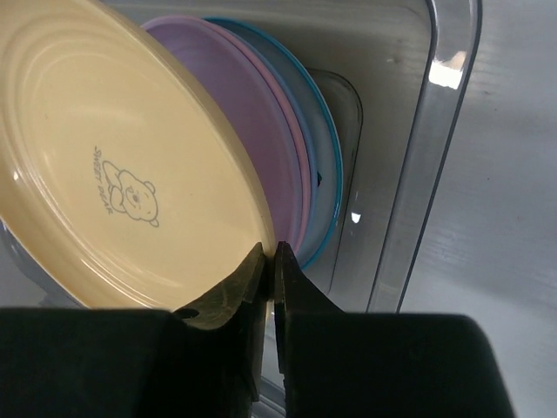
[request] The gripper stays where it is. In which sideways direction in the picture should the cream plate at 132,195 be moved to line up with it?
[A] right
[B] left
[reply] A
[request] Taking the blue plate at 310,106 as the fixed target, in which direction, right or left, must the cream plate at 132,195 travel within the frame?
[A] left
[B] right
[reply] B
[request] So if the arm pushes the gripper 0.084 m forward, do the fingertips end up past the cream plate at 132,195 or not?
[A] No
[B] Yes
[reply] B
